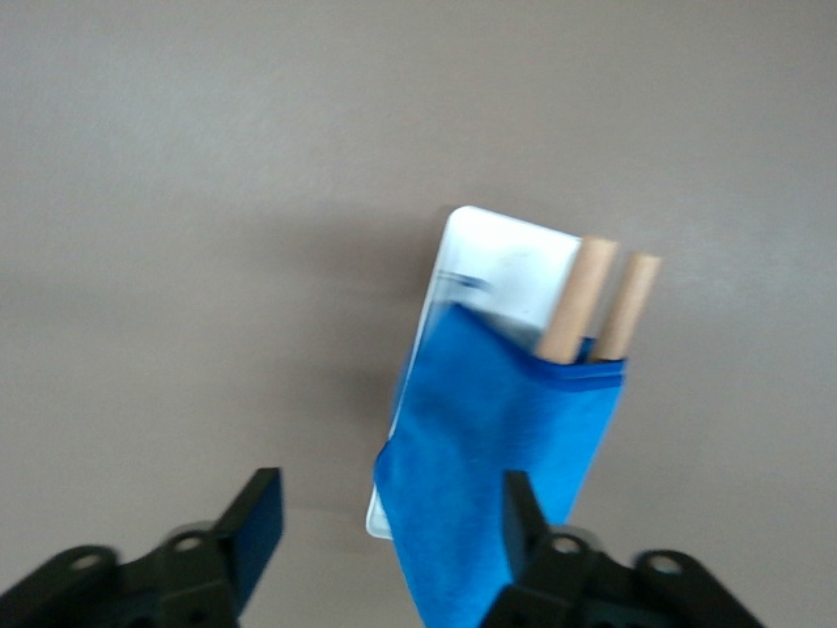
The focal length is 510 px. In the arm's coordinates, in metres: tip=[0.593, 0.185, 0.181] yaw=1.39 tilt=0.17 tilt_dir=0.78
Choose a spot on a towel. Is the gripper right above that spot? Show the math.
Towel: pixel (504, 445)
Spot straight below the gripper: (368, 361)
Offset right in the image ≈ 0.056 m
Offset up in the image ≈ -0.008 m
Image right, in the arm's axes = (cos(yaw), sin(yaw)) = (cos(1.39), sin(1.39)) = (0.180, 0.984)
Image up, in the arm's axes = (-sin(yaw), cos(yaw)) = (-0.984, 0.180)
Move = offset right × image right + offset up × image up = 0.056 × (0.180, 0.984) + (-0.008) × (-0.984, 0.180) = (0.018, 0.054) m
New position = tip + move = (0.593, 0.185) + (0.018, 0.054) = (0.611, 0.239) m
Length of the move = √(0.018² + 0.054²) = 0.057 m
Lined up (within 0.02 m)? 0.057 ≥ 0.02, so no
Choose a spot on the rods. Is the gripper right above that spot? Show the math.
Rods: pixel (580, 297)
Spot straight below the gripper: (368, 361)
Offset right in the image ≈ 0.085 m
Offset up in the image ≈ 0.060 m
Image right, in the arm's axes = (cos(yaw), sin(yaw)) = (cos(1.39), sin(1.39)) = (0.180, 0.984)
Image up, in the arm's axes = (-sin(yaw), cos(yaw)) = (-0.984, 0.180)
Move = offset right × image right + offset up × image up = 0.085 × (0.180, 0.984) + 0.060 × (-0.984, 0.180) = (-0.044, 0.094) m
New position = tip + move = (0.593, 0.185) + (-0.044, 0.094) = (0.549, 0.279) m
Length of the move = √((-0.044)² + 0.094²) = 0.104 m
Lined up (within 0.02 m)? 0.104 ≥ 0.02, so no
